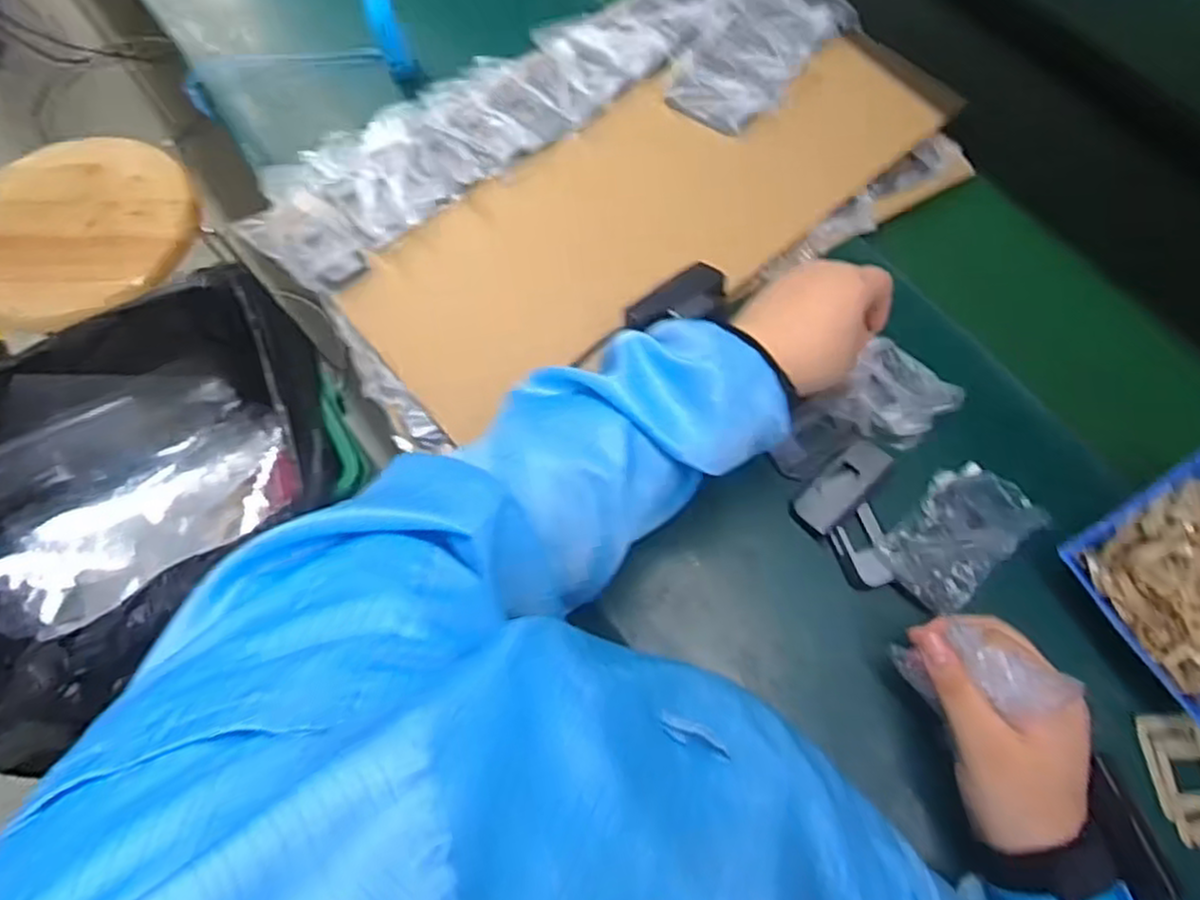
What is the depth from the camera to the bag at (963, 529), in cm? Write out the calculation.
Opposite edges: (1013, 483), (906, 590)
True size across the line of sight ≈ 10.0 cm
Apparent size = √((1013 − 906)² + (590 − 483)²) = 151 px
Focal length ≈ 740 px
Distance from the camera = focal length × true size / apparent size = 740 × 10.0 / 151 = 49.0 cm
